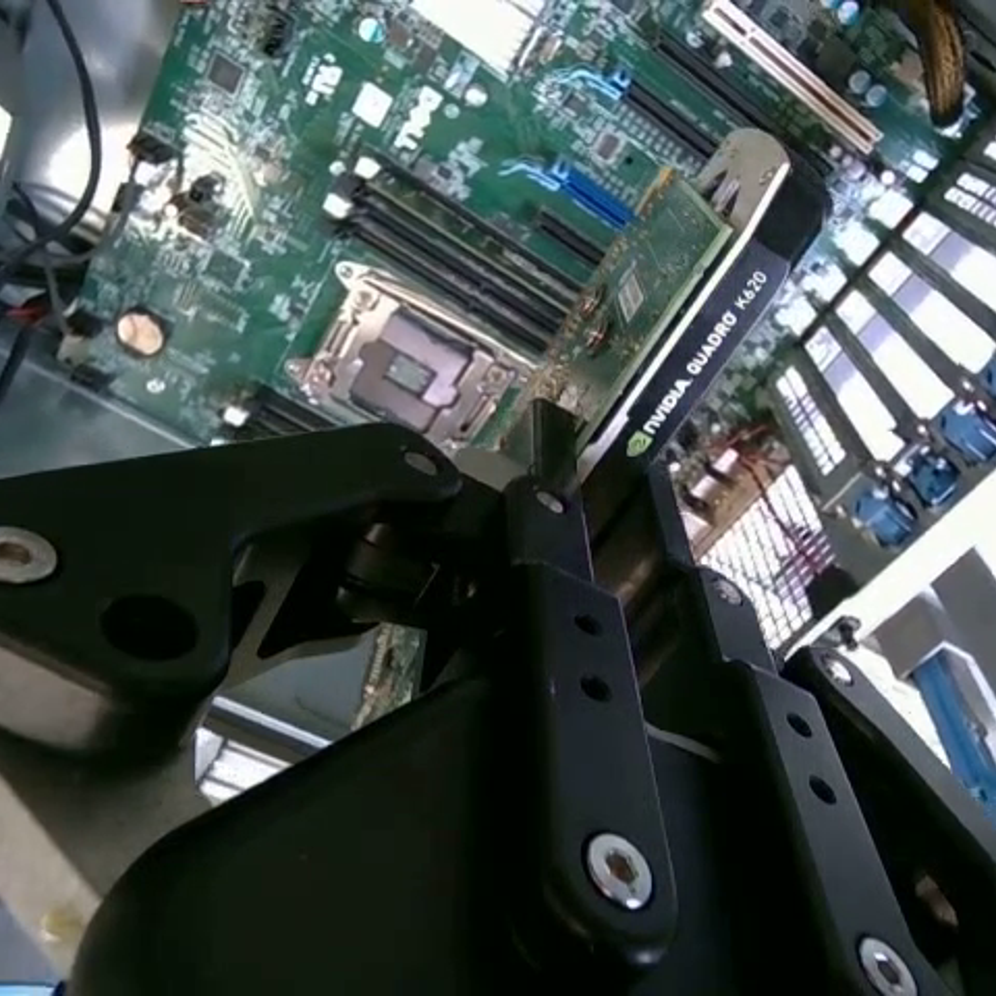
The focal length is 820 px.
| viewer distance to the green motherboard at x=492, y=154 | 33.8 cm |
